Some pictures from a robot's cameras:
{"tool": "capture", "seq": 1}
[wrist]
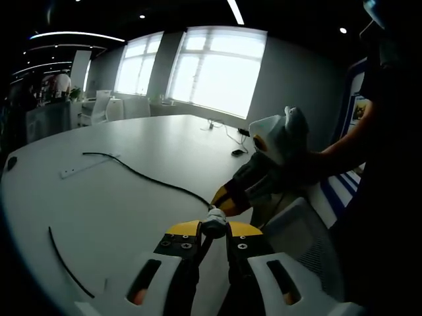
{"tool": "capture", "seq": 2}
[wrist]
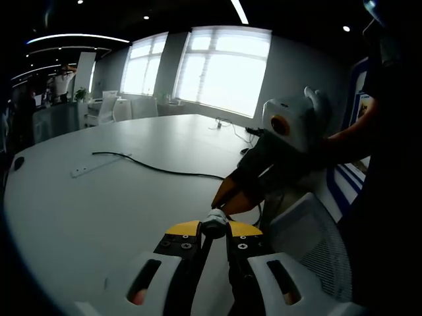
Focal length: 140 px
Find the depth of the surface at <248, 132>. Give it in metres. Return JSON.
{"result_m": 1.67}
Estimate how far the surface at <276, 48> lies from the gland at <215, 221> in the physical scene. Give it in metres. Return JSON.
{"result_m": 2.74}
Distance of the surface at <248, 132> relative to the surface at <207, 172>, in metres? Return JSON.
{"result_m": 1.26}
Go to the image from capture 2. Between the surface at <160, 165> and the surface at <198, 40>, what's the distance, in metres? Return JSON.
{"result_m": 3.10}
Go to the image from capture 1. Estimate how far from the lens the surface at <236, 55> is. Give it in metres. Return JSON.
{"result_m": 2.01}
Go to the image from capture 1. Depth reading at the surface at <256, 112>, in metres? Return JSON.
{"result_m": 2.16}
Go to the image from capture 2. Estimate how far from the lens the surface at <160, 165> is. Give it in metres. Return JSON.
{"result_m": 0.53}
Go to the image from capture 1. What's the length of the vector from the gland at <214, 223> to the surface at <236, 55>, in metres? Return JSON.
{"result_m": 2.79}
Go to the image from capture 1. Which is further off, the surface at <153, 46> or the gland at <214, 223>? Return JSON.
{"result": "surface at <153, 46>"}
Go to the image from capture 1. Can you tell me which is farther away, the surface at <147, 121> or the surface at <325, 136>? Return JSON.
{"result": "surface at <325, 136>"}
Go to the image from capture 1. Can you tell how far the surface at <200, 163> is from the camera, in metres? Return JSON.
{"result_m": 0.65}
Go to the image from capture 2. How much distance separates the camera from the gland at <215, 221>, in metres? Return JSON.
{"result_m": 0.11}
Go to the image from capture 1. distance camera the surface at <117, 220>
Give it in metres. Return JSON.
{"result_m": 0.25}
